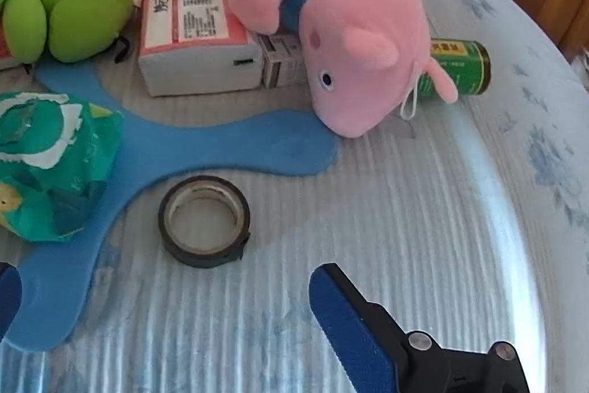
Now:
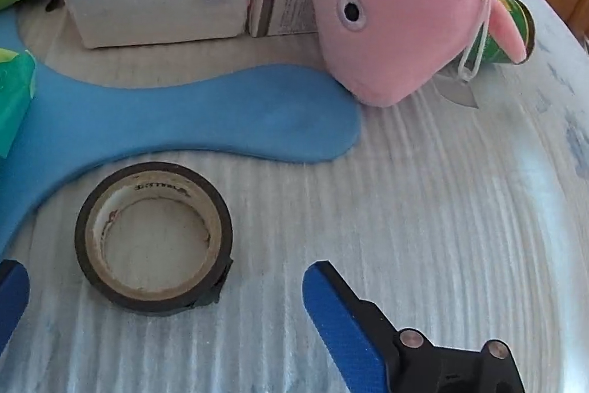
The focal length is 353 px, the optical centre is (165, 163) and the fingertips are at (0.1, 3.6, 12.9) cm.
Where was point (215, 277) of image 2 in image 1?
[240, 241]
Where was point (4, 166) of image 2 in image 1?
[108, 184]
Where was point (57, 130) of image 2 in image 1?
[138, 156]
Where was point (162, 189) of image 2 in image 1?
[208, 191]
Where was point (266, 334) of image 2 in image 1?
[271, 279]
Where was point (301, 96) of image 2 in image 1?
[296, 132]
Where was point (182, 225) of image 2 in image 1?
[219, 212]
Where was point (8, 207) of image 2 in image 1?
[108, 207]
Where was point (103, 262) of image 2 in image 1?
[174, 233]
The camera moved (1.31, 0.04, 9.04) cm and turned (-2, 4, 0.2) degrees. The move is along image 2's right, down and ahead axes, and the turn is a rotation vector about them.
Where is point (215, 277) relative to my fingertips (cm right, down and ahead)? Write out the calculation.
Match in image 1: (240, 241)
Lens distortion: small
Corrected for the turn = (240, 241) rotated by (2, -4, -0.2) degrees = (214, 227)
Parallax in y = 227 - 277 = -50 px
Pixels from centre = 227 - 163 = 64 px
Depth = (focal length * move down - pixels from centre * move ahead) / parallax = (353 * 0.04 - 64 * 9.04) / (-50) = (14.12 - 578.56) / (-50) = -564.44 / (-50) = 11.3 cm
Right of the camera: about 1.6 cm
Down from the camera: about 3.8 cm
From the fingertips = (right, down, depth) - fingertips = (1.6, 3.8, 11.3) - (0.1, 3.6, 12.9) = (1.5, 0.2, -1.6) cm
Between the fingers? yes
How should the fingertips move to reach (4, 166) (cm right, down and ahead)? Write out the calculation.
Match in image 1: (108, 184)
Lens distortion: too large to triangulate
Depth by eye: about 14.5 cm
Right of the camera: about -7.2 cm
Down from the camera: about 0.1 cm
From the fingertips = (right, down, depth) - fingertips = (-7.2, 0.1, 14.5) - (0.1, 3.6, 12.9) = (-7.3, -3.5, 1.6) cm
Between the fingers? no
